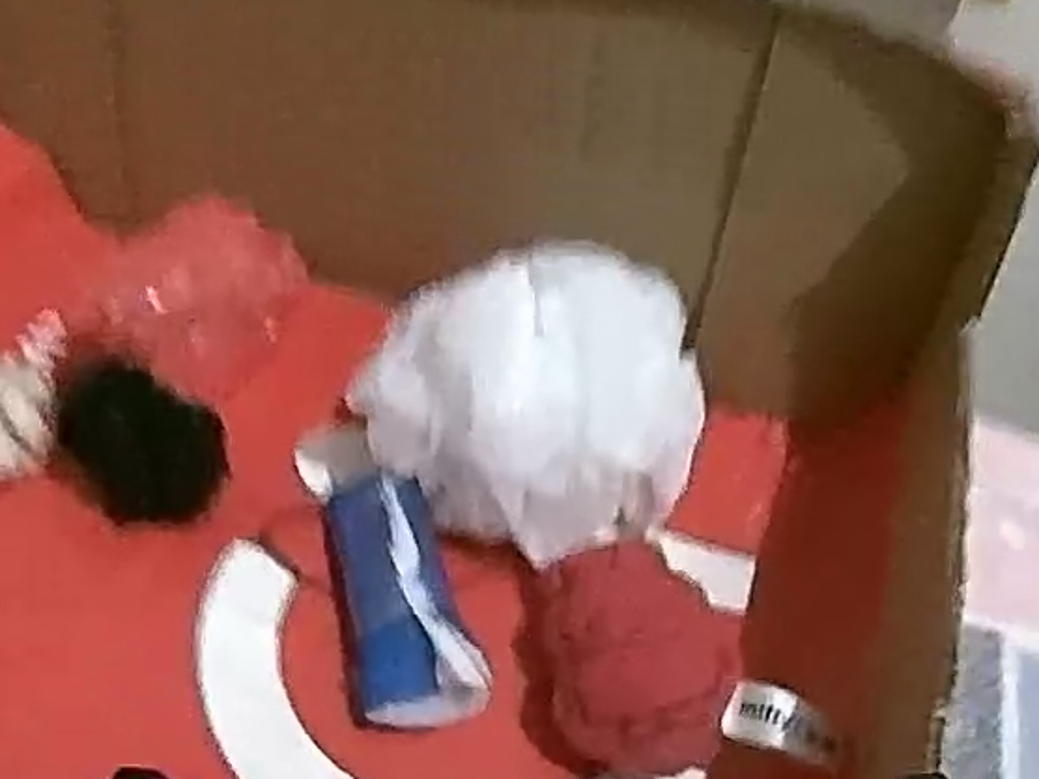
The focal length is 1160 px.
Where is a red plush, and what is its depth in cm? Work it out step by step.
Location: (641, 660)
Edge pixels: (547, 683), (737, 633)
Size in pixels = √((737 − 547)² + (683 − 633)²) = 196 px
Physical size ≈ 4.6 cm
Distance from the camera = focal length × physical size ÷ size in pixels = 1160 × 4.6 ÷ 196 = 27.2 cm
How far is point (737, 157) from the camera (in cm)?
31.6
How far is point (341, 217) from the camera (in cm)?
37.2
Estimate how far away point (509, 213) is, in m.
0.353
